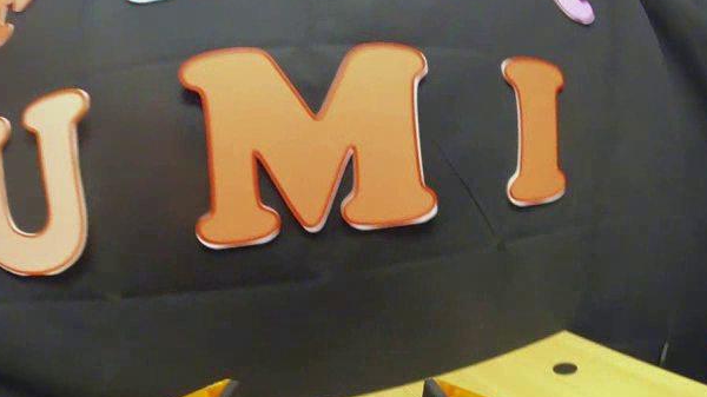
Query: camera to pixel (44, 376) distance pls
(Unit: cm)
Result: It's about 47.1 cm away.
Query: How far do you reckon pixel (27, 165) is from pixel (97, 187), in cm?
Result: Just about 15.6 cm.
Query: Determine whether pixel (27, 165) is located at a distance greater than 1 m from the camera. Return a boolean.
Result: false
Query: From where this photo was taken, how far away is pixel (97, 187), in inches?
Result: Depth: 19.0 in.
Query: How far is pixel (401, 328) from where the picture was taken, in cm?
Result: 64.5 cm from the camera.
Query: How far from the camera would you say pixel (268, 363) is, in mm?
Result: I'd say 580 mm.
